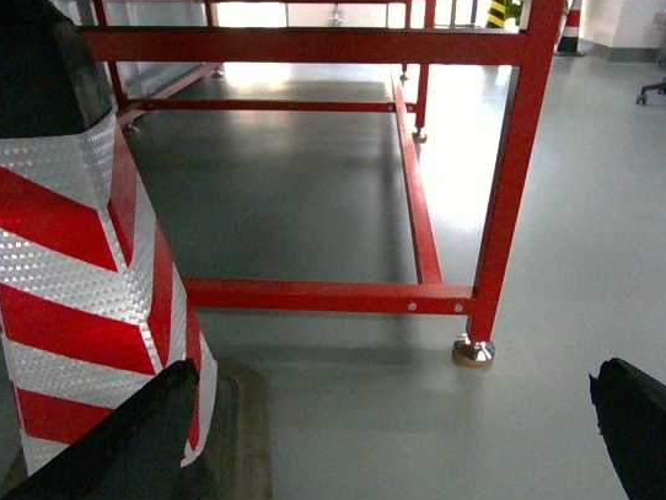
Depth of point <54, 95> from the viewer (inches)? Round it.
The z-distance from the camera to point <54, 95> is 17 inches.
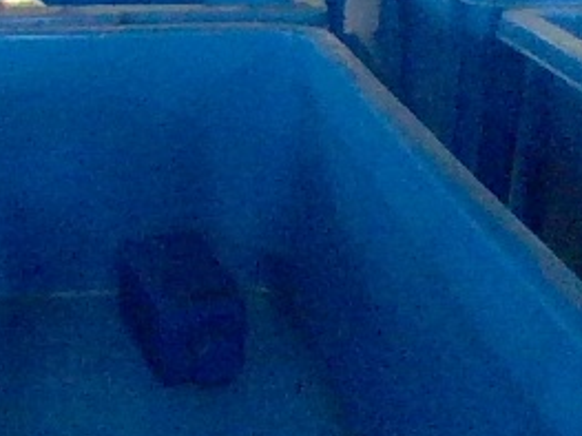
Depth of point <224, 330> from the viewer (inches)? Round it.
The z-distance from the camera to point <224, 330> is 17 inches.
